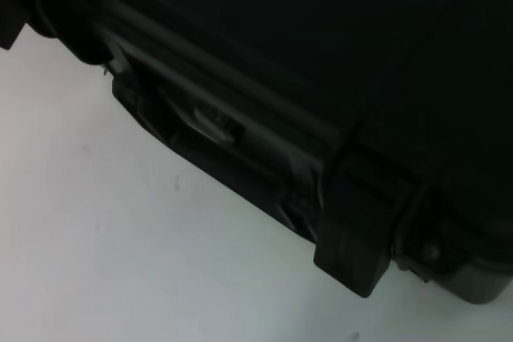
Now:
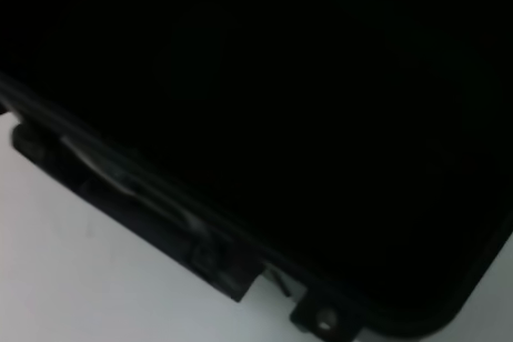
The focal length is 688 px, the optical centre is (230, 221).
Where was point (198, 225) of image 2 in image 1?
[301, 165]
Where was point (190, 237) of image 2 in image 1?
[287, 179]
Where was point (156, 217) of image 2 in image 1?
[244, 166]
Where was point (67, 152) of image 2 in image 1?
[164, 101]
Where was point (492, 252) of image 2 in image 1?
out of view
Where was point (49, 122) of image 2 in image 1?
[157, 67]
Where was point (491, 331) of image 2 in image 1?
out of view
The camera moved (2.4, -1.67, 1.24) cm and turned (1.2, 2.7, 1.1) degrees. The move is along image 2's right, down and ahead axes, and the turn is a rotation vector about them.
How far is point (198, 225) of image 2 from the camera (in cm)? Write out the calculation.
In image 1: (301, 165)
Lens distortion: small
Corrected for the turn = (301, 165) rotated by (-1.2, -2.7, -1.1) degrees = (267, 179)
Shift in x = 267 - 198 = 69 px
Pixels from centre = 267 - 230 = 37 px
Depth = (focal length * move right - pixels from centre * move ahead) / shift = (688 * 2.4 - 37 * 1.24) / 69 = (1651.2 - 45.88) / 69 = 1605.32 / 69 = 23.3 cm
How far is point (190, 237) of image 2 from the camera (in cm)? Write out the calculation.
In image 1: (287, 179)
Lens distortion: small
Corrected for the turn = (287, 179) rotated by (-1.2, -2.7, -1.1) degrees = (254, 193)
Shift in x = 254 - 190 = 64 px
Pixels from centre = 254 - 230 = 24 px
Depth = (focal length * move right - pixels from centre * move ahead) / shift = (688 * 2.4 - 24 * 1.24) / 64 = (1651.2 - 29.76) / 64 = 1621.44 / 64 = 25.3 cm
